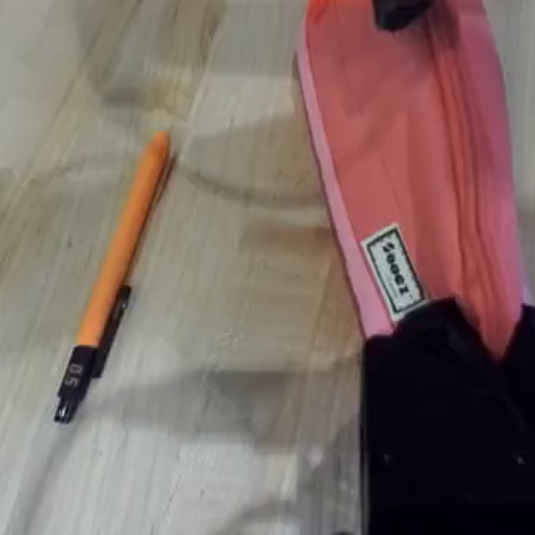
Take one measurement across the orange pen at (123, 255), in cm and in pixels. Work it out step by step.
Actual size ≈ 14.5 cm
Opposite edges: (64, 423), (167, 133)
Apparent size = sqrt((167 - 64)^2 + (423 - 133)^2) = 308 px
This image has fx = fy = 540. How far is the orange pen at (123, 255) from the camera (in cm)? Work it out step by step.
Depth = focal length * actual size / apparent size = 540 * 14.5 / 308 = 25.4 cm
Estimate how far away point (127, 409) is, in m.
0.240
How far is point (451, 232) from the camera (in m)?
0.200
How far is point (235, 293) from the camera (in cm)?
25.9
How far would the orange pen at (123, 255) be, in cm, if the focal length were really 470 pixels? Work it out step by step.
Depth = focal length * actual size / apparent size = 470 * 14.5 / 308 = 22.1 cm
